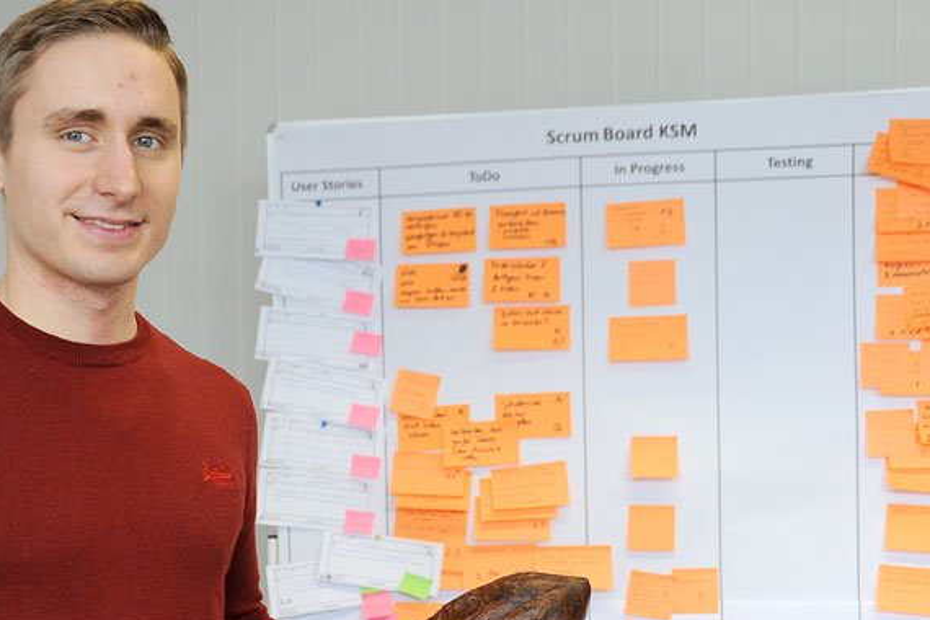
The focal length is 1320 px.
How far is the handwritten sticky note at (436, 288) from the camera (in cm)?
275.4
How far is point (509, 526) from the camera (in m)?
2.688
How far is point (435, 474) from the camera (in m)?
2.730
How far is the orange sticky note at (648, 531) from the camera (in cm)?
263.9
